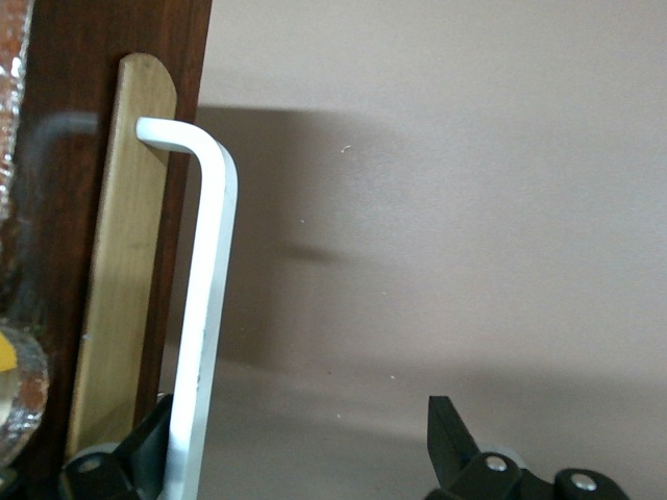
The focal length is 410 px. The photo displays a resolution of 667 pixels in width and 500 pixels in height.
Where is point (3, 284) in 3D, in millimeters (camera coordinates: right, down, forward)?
(-84, 8, 101)

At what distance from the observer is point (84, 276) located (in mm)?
122

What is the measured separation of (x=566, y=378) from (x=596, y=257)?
0.074 m

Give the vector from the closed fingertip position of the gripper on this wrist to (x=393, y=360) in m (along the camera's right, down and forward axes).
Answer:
(0.046, 0.005, 0.092)

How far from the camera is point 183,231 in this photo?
28.1 cm

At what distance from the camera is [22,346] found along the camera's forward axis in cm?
10.7

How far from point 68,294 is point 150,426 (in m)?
0.048

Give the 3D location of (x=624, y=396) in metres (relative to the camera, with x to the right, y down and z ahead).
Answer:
(0.166, 0.082, 0.231)

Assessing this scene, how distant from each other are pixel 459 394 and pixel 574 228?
0.122 meters

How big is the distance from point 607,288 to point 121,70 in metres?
0.262

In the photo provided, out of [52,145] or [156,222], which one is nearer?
[52,145]

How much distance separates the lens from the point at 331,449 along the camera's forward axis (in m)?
0.261

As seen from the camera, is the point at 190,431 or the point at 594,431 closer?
the point at 190,431

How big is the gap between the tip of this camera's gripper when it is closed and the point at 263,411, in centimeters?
12.1

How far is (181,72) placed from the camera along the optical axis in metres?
0.150

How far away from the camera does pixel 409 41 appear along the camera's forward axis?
0.852 ft

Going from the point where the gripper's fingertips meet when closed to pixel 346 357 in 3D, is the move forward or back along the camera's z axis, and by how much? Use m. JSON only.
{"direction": "forward", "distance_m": 0.097}

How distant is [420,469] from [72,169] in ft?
0.805

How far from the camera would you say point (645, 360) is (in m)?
0.230

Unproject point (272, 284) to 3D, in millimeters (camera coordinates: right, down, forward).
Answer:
(-43, 20, 271)

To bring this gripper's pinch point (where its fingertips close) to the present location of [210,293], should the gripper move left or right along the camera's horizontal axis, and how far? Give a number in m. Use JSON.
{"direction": "left", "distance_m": 0.026}

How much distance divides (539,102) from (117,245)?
0.243m

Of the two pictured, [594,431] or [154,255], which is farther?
[594,431]

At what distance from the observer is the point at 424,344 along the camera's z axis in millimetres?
253

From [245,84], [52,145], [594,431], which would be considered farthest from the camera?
[245,84]

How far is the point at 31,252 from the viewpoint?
10.6cm

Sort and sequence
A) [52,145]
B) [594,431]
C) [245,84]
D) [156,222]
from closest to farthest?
1. [52,145]
2. [156,222]
3. [594,431]
4. [245,84]
